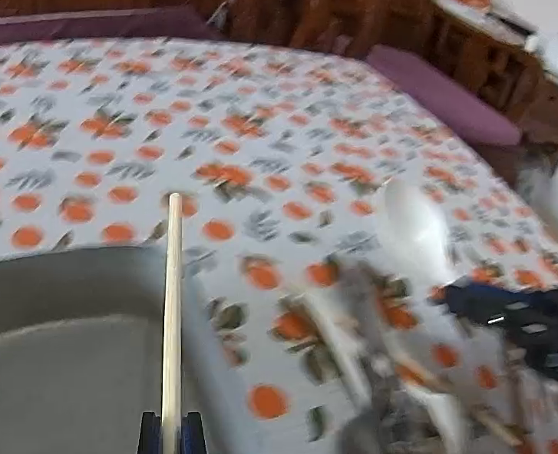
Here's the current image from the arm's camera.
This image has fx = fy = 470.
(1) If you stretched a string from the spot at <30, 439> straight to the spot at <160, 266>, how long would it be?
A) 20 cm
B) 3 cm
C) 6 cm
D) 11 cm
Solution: D) 11 cm
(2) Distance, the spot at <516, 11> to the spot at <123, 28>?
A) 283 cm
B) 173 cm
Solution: B) 173 cm
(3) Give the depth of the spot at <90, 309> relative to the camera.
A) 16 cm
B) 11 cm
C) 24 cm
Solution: C) 24 cm
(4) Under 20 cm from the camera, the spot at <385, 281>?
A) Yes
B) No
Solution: B) No
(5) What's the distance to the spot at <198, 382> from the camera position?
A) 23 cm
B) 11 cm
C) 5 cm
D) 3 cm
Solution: A) 23 cm
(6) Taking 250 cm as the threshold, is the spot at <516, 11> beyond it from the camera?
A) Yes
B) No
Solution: B) No
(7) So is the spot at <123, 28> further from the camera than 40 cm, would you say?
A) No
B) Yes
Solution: B) Yes
